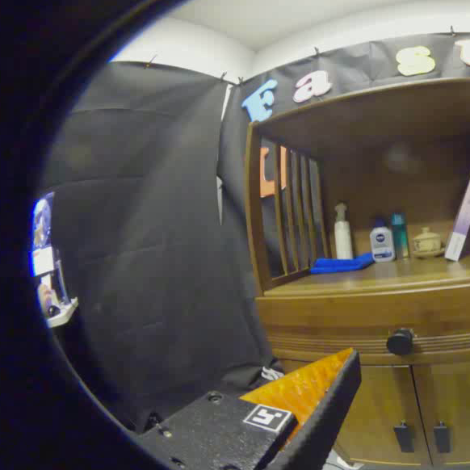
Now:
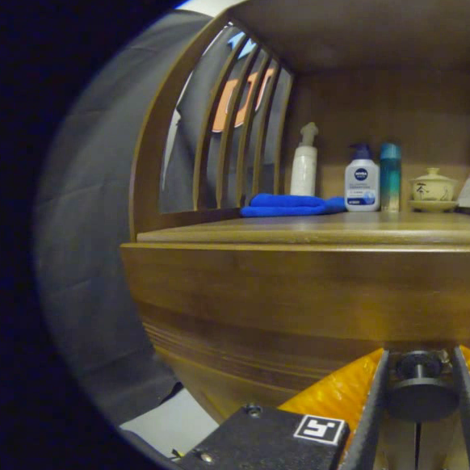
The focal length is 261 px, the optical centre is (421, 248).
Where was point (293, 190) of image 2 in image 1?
[338, 251]
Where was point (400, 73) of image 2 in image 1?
[393, 153]
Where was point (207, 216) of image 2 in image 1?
[292, 276]
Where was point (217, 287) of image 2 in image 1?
[321, 311]
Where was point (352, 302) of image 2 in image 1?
[377, 311]
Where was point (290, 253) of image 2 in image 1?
[353, 296]
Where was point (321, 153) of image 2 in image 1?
[352, 224]
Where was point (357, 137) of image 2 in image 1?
[373, 208]
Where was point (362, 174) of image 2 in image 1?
[381, 237]
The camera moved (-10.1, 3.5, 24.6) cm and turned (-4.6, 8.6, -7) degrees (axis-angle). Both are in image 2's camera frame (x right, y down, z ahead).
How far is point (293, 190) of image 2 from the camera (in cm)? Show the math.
Match in image 1: (338, 251)
Lens distortion: too large to triangulate
Estimated depth ≈ 41.4 cm
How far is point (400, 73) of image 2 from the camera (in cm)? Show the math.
Match in image 1: (393, 153)
Lens distortion: too large to triangulate
Estimated depth ≈ 43.0 cm
